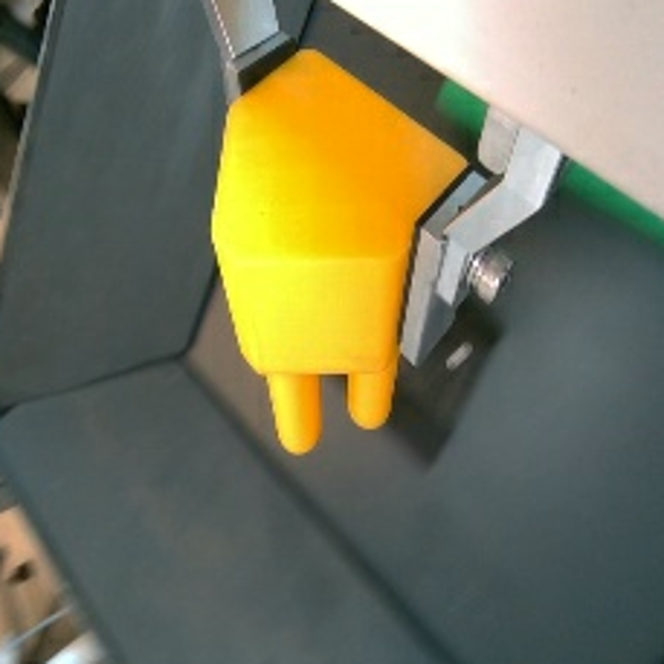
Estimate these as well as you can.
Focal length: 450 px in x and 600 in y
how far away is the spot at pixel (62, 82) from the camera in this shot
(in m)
0.425 metres
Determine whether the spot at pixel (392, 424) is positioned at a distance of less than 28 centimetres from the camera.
No
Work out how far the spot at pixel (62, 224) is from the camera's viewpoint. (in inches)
18.4 inches
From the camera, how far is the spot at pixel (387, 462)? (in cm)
44.7 centimetres
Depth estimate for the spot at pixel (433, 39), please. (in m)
0.075 metres
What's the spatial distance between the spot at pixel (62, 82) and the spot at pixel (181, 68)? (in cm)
11.3 centimetres
